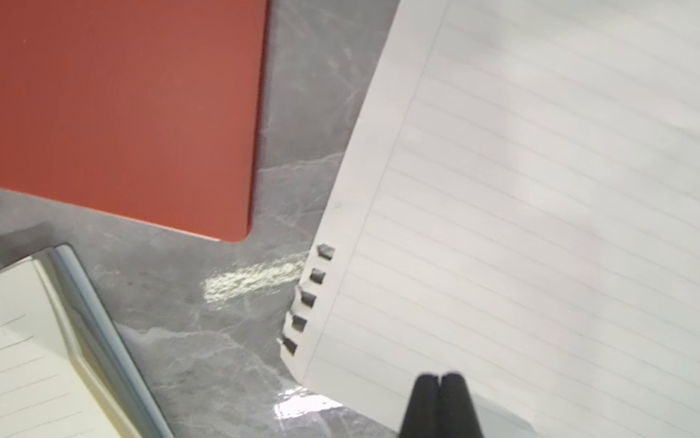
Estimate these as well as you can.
(1) The point at <593, 333> is how far from the point at <152, 30> in centimetres? Round it.
Solution: Looks like 19 cm.
(2) Kindly provide the distance between the point at <572, 200> and the point at <275, 23>. (Unit: centimetres) Round it.
Solution: It's about 12 cm.
(3) How far is it from the point at <273, 331> over to the point at <584, 289> in centimetres? Round it.
Solution: Approximately 12 cm.
(4) the point at <572, 200> vs the point at <273, 331>, which is further away
Solution: The more distant is the point at <273, 331>.
